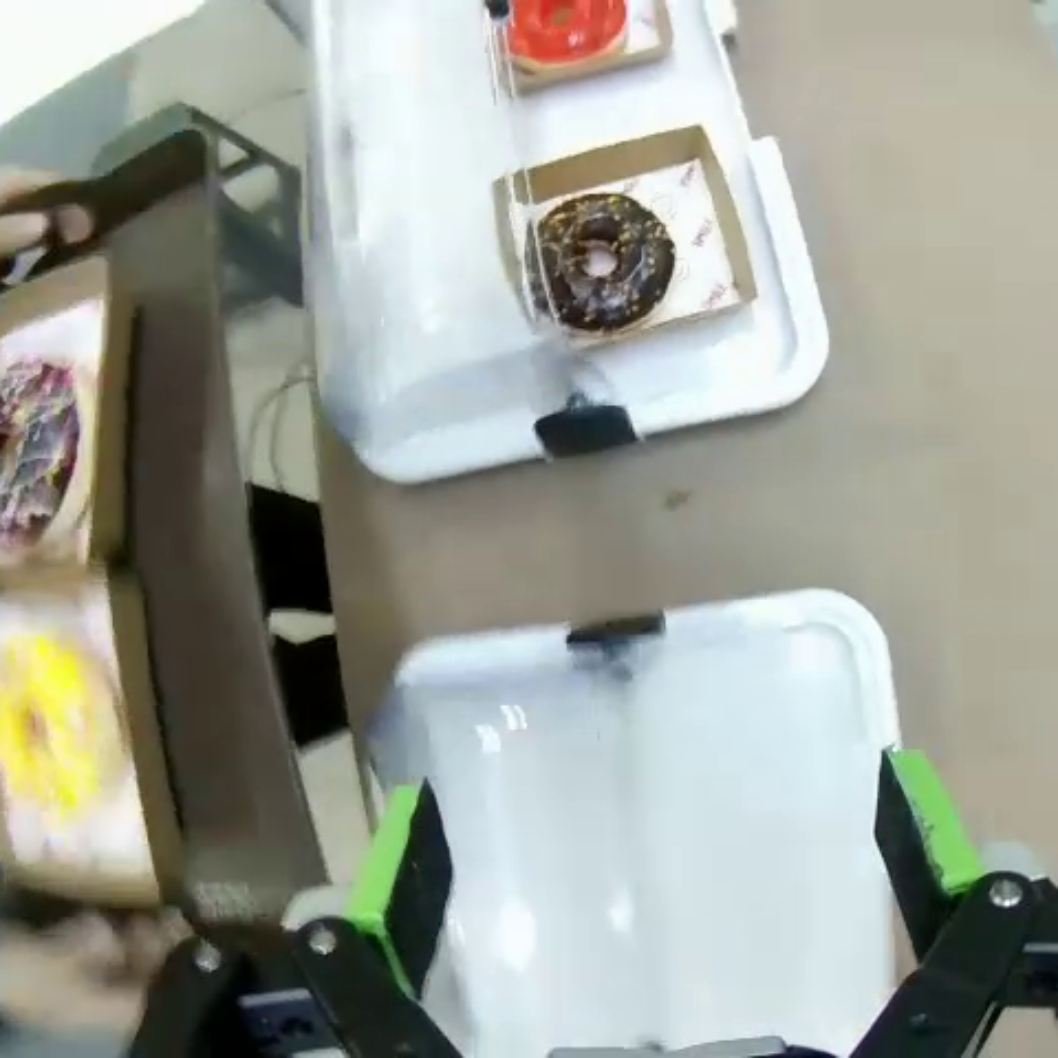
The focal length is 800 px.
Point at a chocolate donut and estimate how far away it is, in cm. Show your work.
Pixel: (580, 225)
Opposite edges: (530, 263), (675, 263)
Apparent size = 675 - 530 = 145 px
Actual size: about 9.0 cm
Depth = focal length * actual size / apparent size = 800 * 9.0 / 145 = 49.7 cm
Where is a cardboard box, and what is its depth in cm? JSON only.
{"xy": [65, 318], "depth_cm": 30.2}
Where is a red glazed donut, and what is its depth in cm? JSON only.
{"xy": [549, 31], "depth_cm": 47.2}
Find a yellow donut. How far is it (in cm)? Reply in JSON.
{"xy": [56, 743], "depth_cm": 27.5}
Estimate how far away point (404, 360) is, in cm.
50.4
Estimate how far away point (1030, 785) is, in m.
0.454
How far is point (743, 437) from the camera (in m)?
0.488
